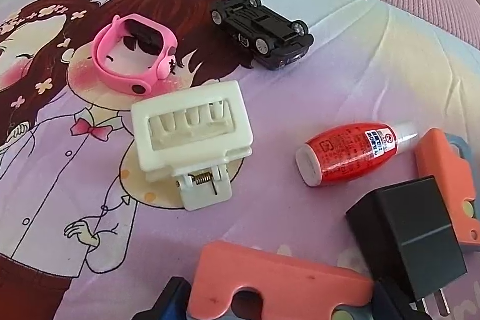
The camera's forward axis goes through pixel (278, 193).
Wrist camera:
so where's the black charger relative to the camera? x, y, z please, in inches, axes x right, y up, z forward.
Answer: (2.1, -0.7, 4.6)
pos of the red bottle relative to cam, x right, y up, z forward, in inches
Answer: (1.2, 0.9, 5.5)
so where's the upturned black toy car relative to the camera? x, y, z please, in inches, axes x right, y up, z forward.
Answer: (-0.4, 4.0, 6.4)
